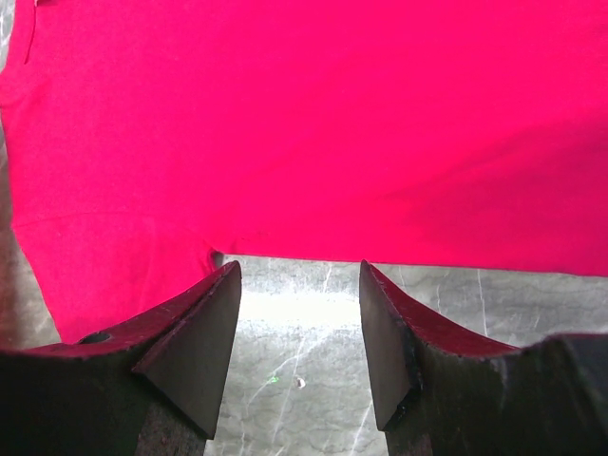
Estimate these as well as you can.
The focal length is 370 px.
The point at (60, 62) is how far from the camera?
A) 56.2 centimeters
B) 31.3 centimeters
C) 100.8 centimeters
B
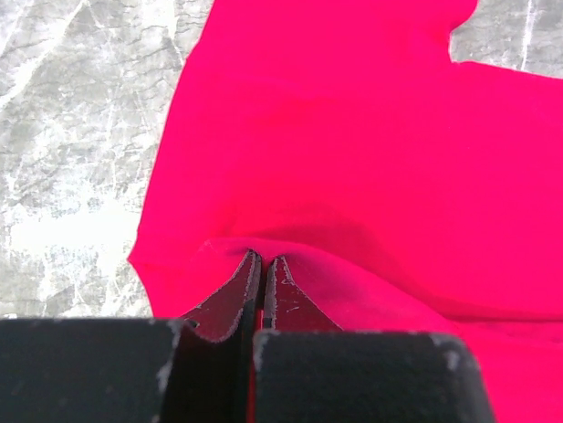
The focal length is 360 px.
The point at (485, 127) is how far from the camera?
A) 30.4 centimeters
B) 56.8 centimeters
A
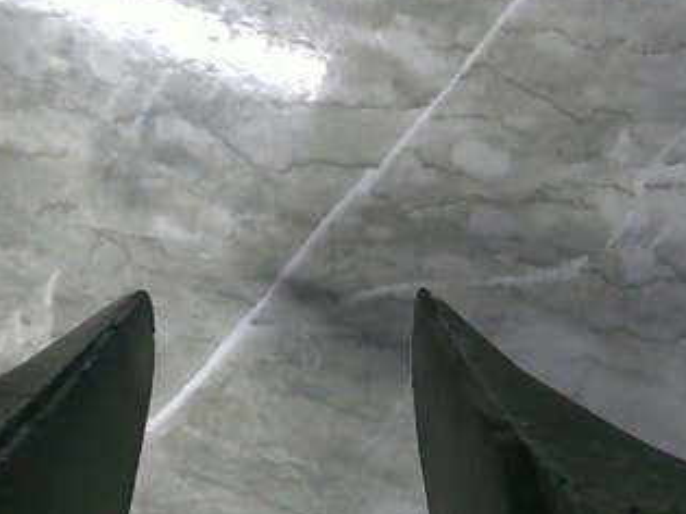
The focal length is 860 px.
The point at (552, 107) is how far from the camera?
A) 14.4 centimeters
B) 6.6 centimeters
A
